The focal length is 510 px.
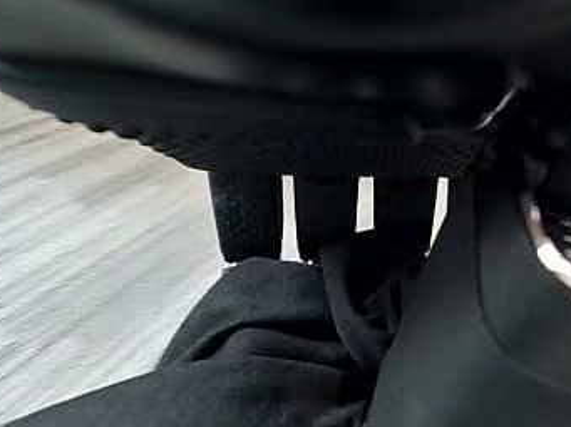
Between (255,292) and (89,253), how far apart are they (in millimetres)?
683

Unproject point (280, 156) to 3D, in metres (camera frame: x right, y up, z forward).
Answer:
(0.000, 0.008, 0.073)

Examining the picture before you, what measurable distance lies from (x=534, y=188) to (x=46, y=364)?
2.193 feet

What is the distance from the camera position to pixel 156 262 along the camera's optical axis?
2.565 feet

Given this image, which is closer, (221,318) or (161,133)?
(161,133)

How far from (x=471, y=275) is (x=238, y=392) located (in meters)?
0.057

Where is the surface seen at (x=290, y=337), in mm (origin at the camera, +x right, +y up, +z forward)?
(1, -27, 110)

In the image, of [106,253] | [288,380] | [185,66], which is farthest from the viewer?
[106,253]

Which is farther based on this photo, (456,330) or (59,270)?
(59,270)

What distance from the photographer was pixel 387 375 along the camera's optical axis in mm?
76

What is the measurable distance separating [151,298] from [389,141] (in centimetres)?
70.9

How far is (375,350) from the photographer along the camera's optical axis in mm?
97

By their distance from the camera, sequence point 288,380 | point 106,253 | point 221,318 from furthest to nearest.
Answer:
point 106,253 > point 221,318 > point 288,380

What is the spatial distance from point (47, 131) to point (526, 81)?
3.036 feet

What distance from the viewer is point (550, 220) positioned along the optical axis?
56mm

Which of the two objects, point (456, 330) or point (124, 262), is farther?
point (124, 262)

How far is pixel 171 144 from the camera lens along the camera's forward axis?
7.0 cm

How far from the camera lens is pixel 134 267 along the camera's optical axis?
2.499ft

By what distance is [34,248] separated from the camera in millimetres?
732

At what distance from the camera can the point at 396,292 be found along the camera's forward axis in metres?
0.106

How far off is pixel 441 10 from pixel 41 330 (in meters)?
0.696

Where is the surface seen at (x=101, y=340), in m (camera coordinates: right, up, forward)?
(-0.225, -0.161, 0.668)

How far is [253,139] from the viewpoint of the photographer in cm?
6.7
